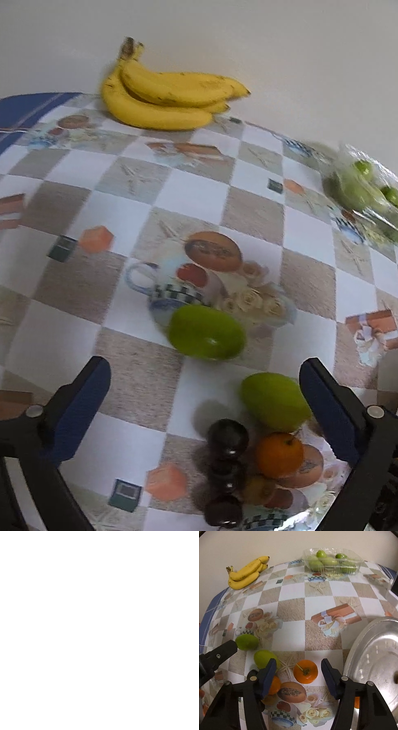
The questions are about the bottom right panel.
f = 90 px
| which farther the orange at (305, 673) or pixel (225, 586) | Pixel (225, 586). |
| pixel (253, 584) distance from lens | 31.6 centimeters. |
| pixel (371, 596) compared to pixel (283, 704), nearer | Pixel (283, 704). |
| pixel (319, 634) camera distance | 17.0 centimeters. |
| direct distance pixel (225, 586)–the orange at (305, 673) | 65.6 centimeters. |
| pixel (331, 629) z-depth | 16.8 centimeters. |
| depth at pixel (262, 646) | 18.7 centimeters. |
